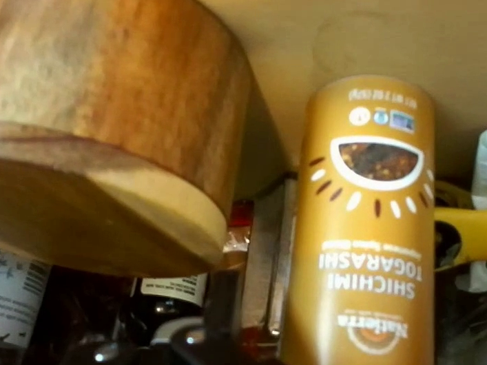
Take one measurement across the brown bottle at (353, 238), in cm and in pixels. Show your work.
True size: about 4.5 cm
Endpoints: (294, 238), (434, 240)
Apparent size = sqrt((434 - 294)^2 + (240 - 238)^2) = 140 px
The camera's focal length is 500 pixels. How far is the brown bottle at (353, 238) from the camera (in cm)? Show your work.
Depth = focal length * true size / apparent size = 500 * 4.5 / 140 = 16.1 cm
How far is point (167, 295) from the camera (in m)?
0.256
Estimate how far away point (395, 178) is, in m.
0.159
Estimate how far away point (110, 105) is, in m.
0.124
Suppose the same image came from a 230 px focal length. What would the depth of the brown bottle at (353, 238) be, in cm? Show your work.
Depth = focal length * true size / apparent size = 230 * 4.5 / 140 = 7.4 cm
